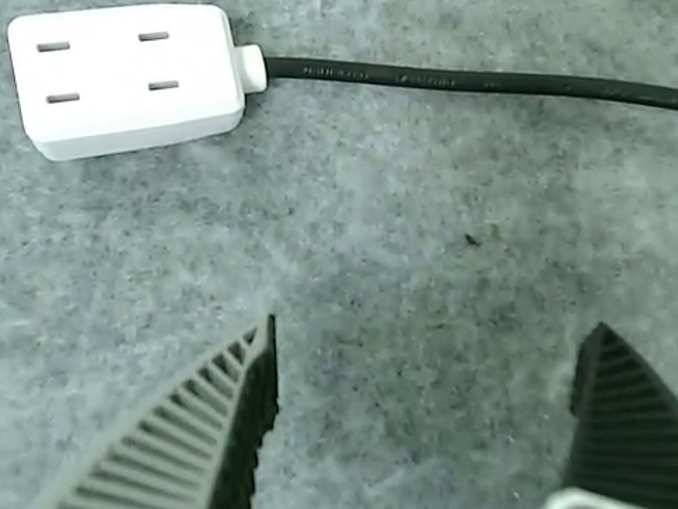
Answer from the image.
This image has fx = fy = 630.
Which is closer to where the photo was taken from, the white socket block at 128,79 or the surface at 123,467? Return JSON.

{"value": "surface at 123,467"}

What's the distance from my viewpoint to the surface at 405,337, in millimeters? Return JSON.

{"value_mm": 161}

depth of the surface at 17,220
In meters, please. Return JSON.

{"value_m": 0.159}

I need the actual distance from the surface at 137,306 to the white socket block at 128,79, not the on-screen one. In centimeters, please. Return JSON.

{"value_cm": 5.5}

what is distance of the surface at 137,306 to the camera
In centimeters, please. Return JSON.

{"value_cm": 15.8}

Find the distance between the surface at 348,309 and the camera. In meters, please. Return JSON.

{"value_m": 0.161}

